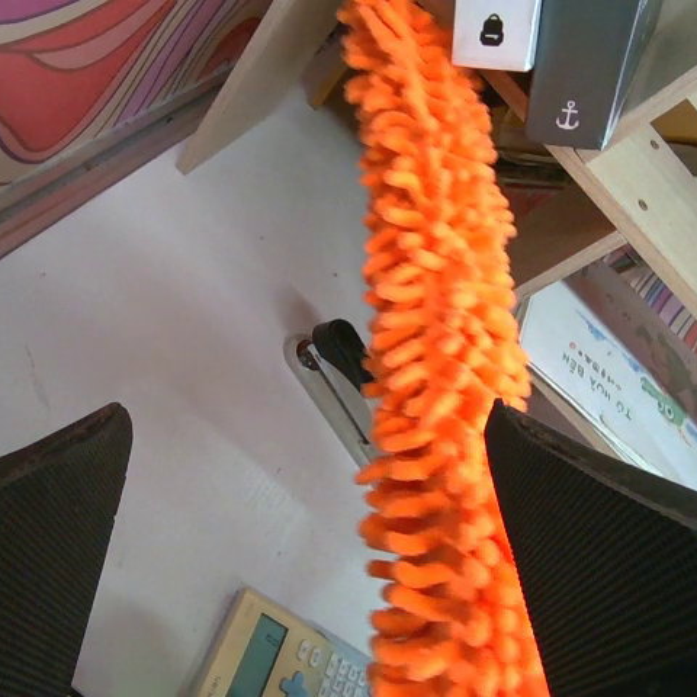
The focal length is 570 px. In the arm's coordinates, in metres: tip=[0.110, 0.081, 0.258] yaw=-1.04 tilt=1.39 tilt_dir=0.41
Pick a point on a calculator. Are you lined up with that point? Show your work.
Calculator: at (266, 654)
Spot straight below the gripper: (81, 541)
Error right in the picture ≈ 0.120 m
Error up in the picture ≈ -0.061 m
Picture right, in the arm's axes = (cos(yaw), sin(yaw)) = (cos(-1.04), sin(-1.04)) = (0.506, -0.862)
Picture up, in the arm's axes = (-sin(yaw), cos(yaw)) = (0.862, 0.506)
Move = error right * picture right + error up * picture up = 0.120 * (0.506, -0.862) + (-0.061) * (0.862, 0.506) = (0.008, -0.134) m
Goal = tip + move = (0.110, 0.081) + (0.008, -0.134) = (0.118, -0.053) m
Distance to move = sqrt(0.008^2 + (-0.134)^2) = 0.134 m
Lined up (within 0.02 m)? 0.134 >= 0.02, so no
